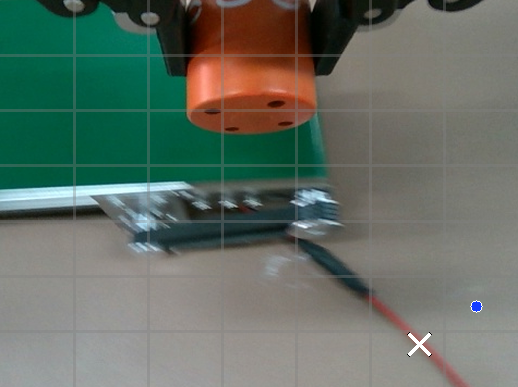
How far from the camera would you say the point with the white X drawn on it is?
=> 27.1 centimeters.
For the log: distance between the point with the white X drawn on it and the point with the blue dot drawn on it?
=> 4.6 centimeters.
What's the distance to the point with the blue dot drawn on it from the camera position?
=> 28.2 centimeters.
